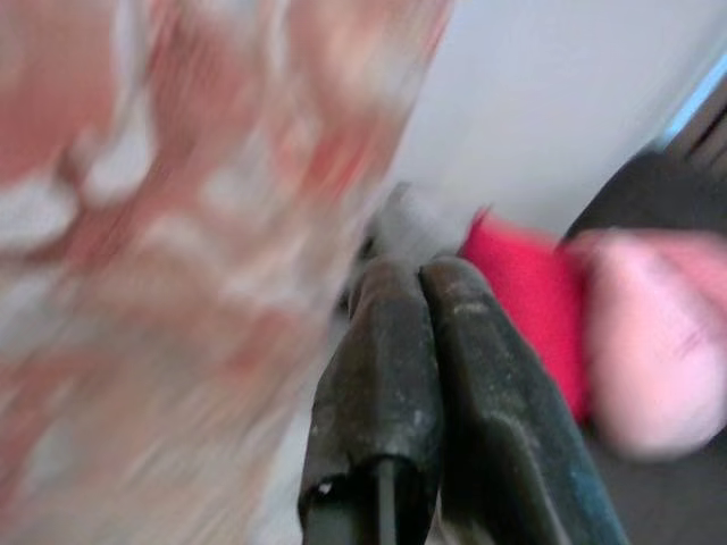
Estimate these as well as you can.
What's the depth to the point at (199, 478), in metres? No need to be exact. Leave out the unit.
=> 0.32
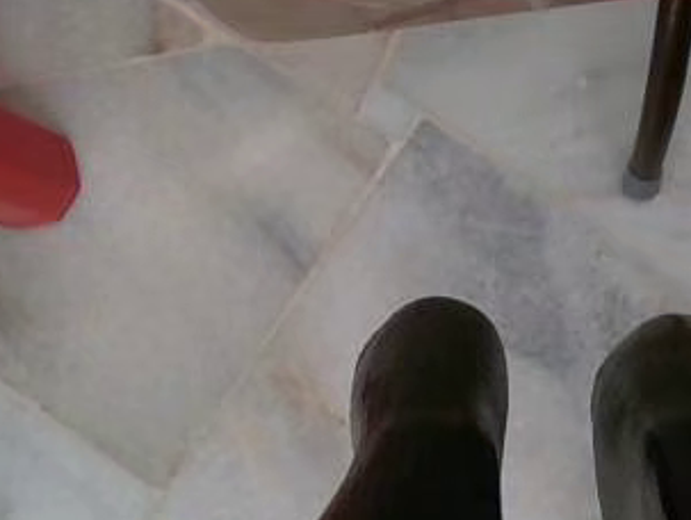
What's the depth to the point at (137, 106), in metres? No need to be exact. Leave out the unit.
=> 0.71
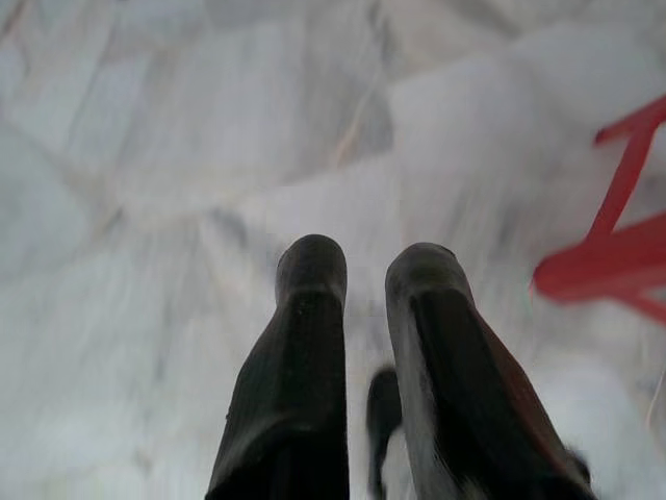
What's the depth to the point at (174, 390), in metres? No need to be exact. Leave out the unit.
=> 0.62
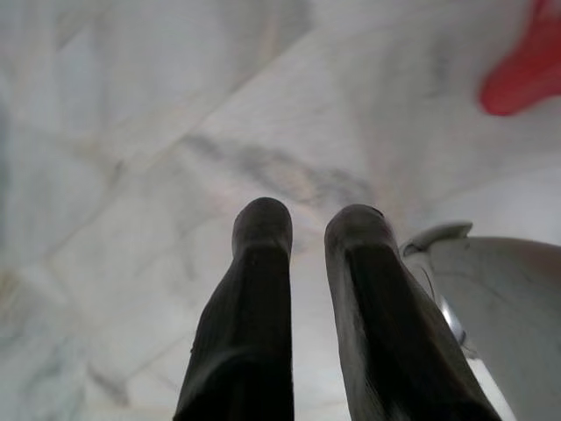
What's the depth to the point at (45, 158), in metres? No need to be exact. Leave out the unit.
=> 0.81
